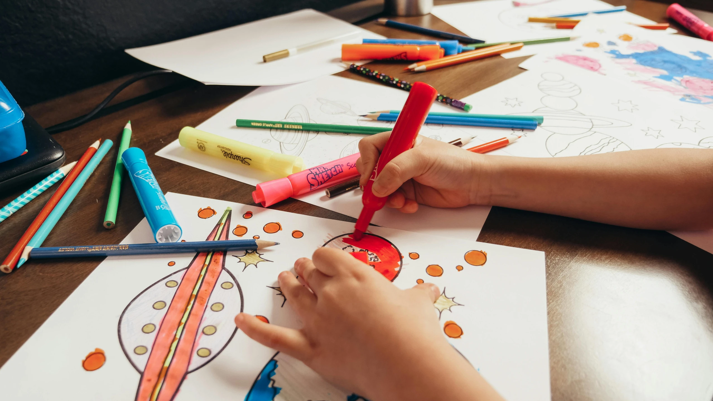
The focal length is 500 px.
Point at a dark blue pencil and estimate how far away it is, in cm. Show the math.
Position in the image: (150, 248)
Endpoints: (30, 254), (278, 244)
Size in pixels = sqrt((278 - 30)^2 + (254 - 244)^2) = 248 px
Real size: about 16.4 cm
Distance = focal length * real size / size in pixels = 500 * 16.4 / 248 = 33.1 cm
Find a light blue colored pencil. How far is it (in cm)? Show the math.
Position in the image: (65, 202)
Endpoints: (15, 268), (110, 141)
Size in pixels = sqrt((110 - 15)^2 + (268 - 141)^2) = 159 px
Real size: about 11.6 cm
Distance = focal length * real size / size in pixels = 500 * 11.6 / 159 = 36.5 cm
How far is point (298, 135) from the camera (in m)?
0.451
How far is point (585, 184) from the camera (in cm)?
35.8
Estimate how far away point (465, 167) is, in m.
0.373
